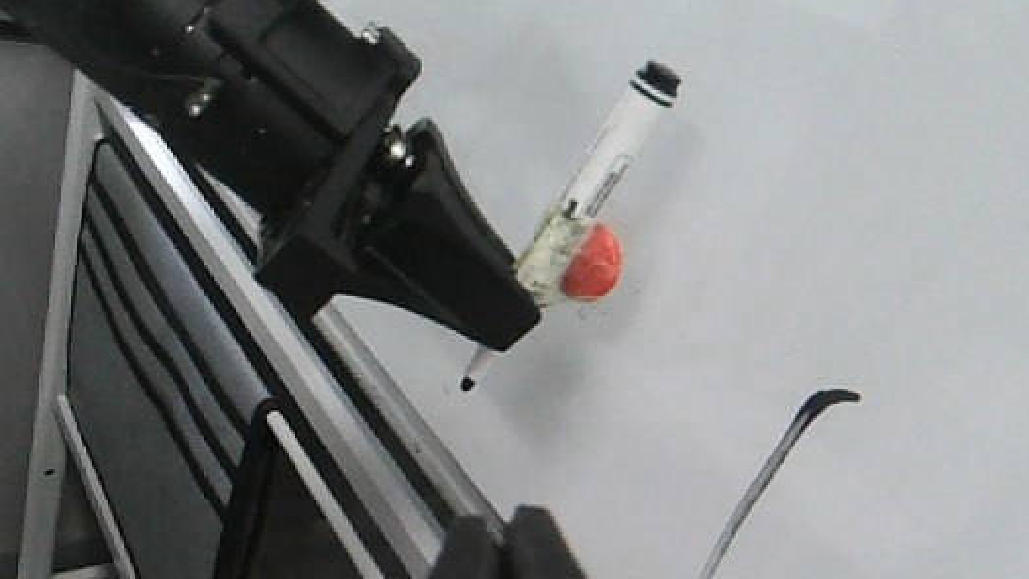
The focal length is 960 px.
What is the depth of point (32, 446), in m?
1.10
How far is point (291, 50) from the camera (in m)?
0.27
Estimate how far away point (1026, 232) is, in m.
0.24
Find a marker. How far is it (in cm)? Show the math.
Location: (570, 263)
Edges: (548, 304), (681, 79)
Size in the image = √((681 - 548)² + (304 - 79)²) = 261 px
True size ≈ 8.7 cm
Depth = focal length · true size / size in the image = 960 · 8.7 / 261 = 32.0 cm
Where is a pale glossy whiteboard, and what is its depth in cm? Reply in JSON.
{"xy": [880, 201], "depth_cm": 27.6}
